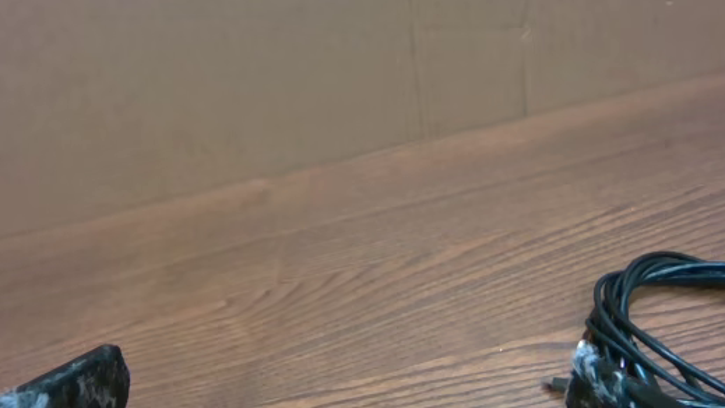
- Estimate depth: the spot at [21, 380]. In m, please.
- About 0.354 m.
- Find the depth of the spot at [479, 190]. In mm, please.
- About 482 mm.
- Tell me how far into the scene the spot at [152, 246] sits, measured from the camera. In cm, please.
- About 50.9 cm.
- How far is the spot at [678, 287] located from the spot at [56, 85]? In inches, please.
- About 25.9 in.
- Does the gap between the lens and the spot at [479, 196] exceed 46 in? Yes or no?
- No.
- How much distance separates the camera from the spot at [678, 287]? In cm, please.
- About 31.7 cm.
